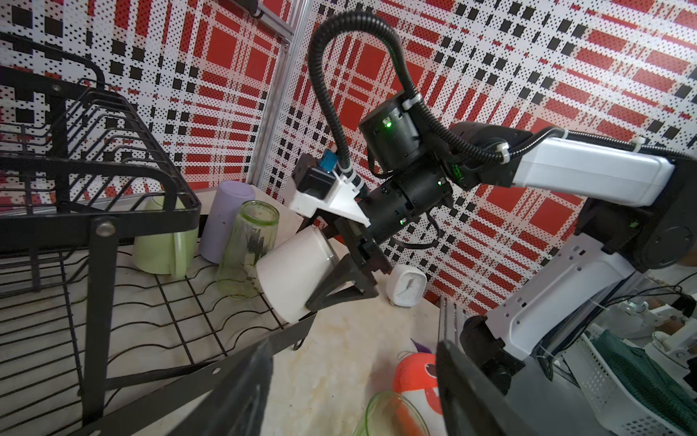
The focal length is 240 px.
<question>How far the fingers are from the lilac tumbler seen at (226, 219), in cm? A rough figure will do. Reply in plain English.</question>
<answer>Distance is 40 centimeters.</answer>
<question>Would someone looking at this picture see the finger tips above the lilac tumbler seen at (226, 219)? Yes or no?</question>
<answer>No.</answer>
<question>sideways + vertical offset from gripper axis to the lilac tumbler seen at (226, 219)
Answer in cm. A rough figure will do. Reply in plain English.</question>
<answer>You'd move 22 centimeters to the left and 11 centimeters down.</answer>
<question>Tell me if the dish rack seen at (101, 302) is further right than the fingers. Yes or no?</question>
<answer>No.</answer>
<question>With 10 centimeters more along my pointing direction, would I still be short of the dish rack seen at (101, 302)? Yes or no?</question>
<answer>No.</answer>
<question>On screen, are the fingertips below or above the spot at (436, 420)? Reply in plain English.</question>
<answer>In the photo, the fingertips are above the spot at (436, 420).</answer>
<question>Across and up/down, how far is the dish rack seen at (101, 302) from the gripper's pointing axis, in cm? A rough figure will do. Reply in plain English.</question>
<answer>The in-plane displacement from the gripper axis to the dish rack seen at (101, 302) amounts to 16 centimeters to the left and 3 centimeters down.</answer>
